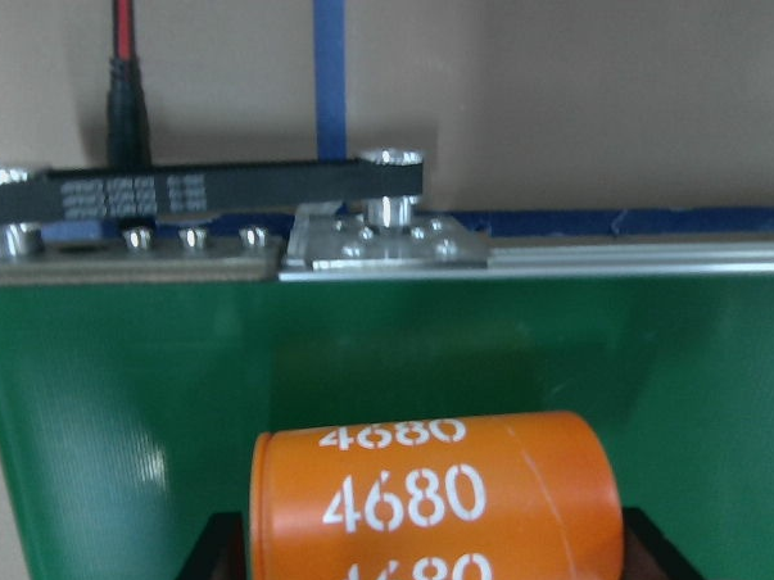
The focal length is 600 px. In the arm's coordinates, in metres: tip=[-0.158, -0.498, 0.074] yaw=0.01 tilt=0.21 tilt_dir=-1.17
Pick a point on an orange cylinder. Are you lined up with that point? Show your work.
Orange cylinder: at (469, 513)
Where the gripper would land: (420, 523)
Gap right in the picture ≈ 0.006 m
Gap up in the picture ≈ 0.022 m
Picture right, in the arm's axes = (cos(yaw), sin(yaw)) = (cos(0.01), sin(0.01)) = (1.000, 0.010)
Picture up, in the arm's axes = (-sin(yaw), cos(yaw)) = (-0.010, 1.000)
Move = gap right × picture right + gap up × picture up = 0.006 × (1.000, 0.010) + 0.022 × (-0.010, 1.000) = (0.006, 0.022) m
New position = tip + move = (-0.158, -0.498) + (0.006, 0.022) = (-0.152, -0.476) m
Length of the move = √(0.006² + 0.022²) = 0.023 m
Lined up (within 0.02 m)? 0.023 ≥ 0.02, so no
